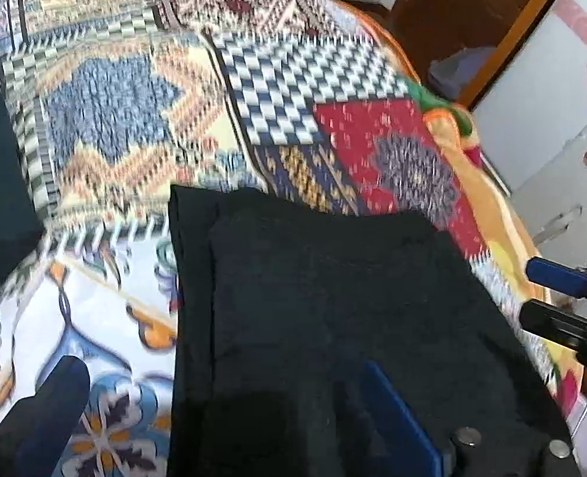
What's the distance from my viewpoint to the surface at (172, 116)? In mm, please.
264 millimetres
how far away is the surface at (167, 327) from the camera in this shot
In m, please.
0.168 metres
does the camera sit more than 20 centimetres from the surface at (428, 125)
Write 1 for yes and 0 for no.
1
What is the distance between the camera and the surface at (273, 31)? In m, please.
0.397 metres
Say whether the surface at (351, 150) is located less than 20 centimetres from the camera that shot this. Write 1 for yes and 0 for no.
0
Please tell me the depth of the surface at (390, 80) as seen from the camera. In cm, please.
42.7 centimetres
